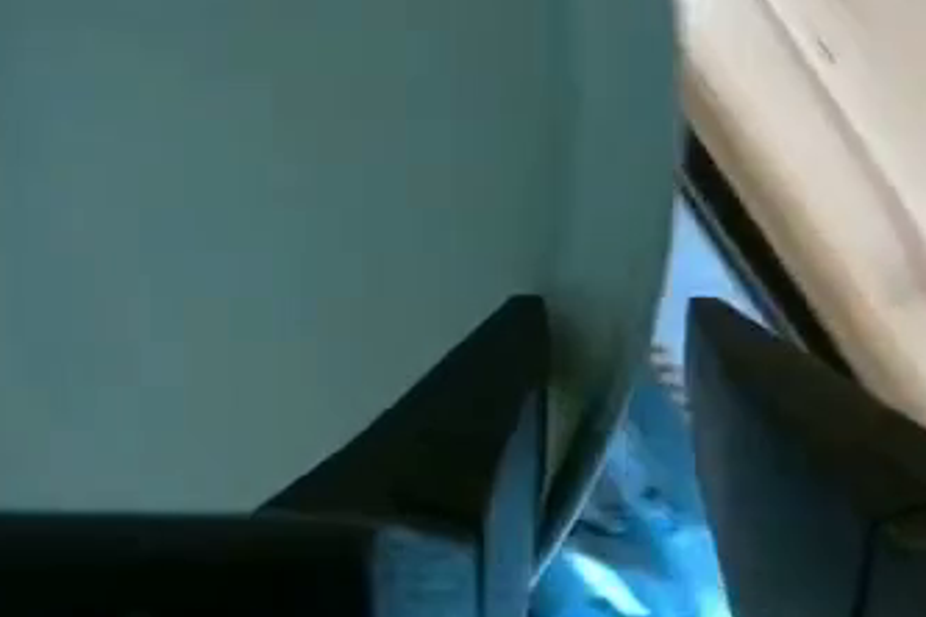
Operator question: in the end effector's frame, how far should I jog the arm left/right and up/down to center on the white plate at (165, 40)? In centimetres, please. 7.0 cm left and 2.8 cm up.
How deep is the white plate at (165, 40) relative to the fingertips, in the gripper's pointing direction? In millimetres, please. 43 mm.
